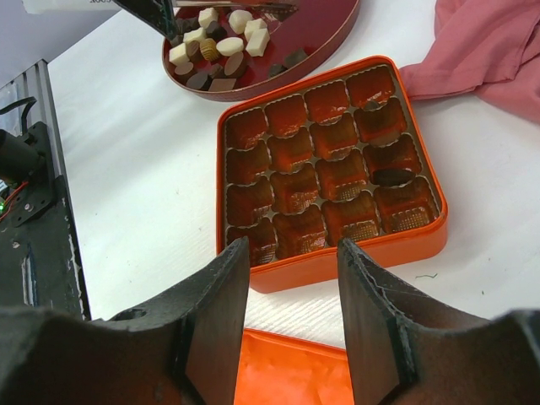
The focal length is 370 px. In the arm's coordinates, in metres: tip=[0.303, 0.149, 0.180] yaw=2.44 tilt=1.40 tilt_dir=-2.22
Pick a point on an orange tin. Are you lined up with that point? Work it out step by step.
Orange tin: at (316, 138)
Spot straight below the gripper: (361, 322)
Offset right in the picture: about -0.022 m
Offset up in the picture: about 0.165 m
Picture right, in the arm's axes = (cos(yaw), sin(yaw)) = (cos(2.44), sin(2.44)) = (-0.764, 0.645)
Picture up, in the arm's axes = (-sin(yaw), cos(yaw)) = (-0.645, -0.764)
Move = offset right * picture right + offset up * picture up = -0.022 * (-0.764, 0.645) + 0.165 * (-0.645, -0.764) = (-0.090, -0.140) m
Goal = tip + move = (0.303, 0.149) + (-0.090, -0.140) = (0.213, 0.009) m
Distance to move = sqrt((-0.090)^2 + (-0.140)^2) = 0.166 m
Lined up (within 0.02 m)? 0.166 >= 0.02, so no
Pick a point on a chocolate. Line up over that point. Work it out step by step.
Chocolate: at (236, 63)
Spot straight below the gripper: (361, 322)
Offset right in the picture: about -0.127 m
Offset up in the picture: about 0.327 m
Picture right, in the arm's axes = (cos(yaw), sin(yaw)) = (cos(2.44), sin(2.44)) = (-0.764, 0.645)
Picture up, in the arm's axes = (-sin(yaw), cos(yaw)) = (-0.645, -0.764)
Move = offset right * picture right + offset up * picture up = -0.127 * (-0.764, 0.645) + 0.327 * (-0.645, -0.764) = (-0.114, -0.332) m
Goal = tip + move = (0.303, 0.149) + (-0.114, -0.332) = (0.189, -0.183) m
Distance to move = sqrt((-0.114)^2 + (-0.332)^2) = 0.351 m
Lined up before moving (within 0.02 m)? 0.351 >= 0.02, so no
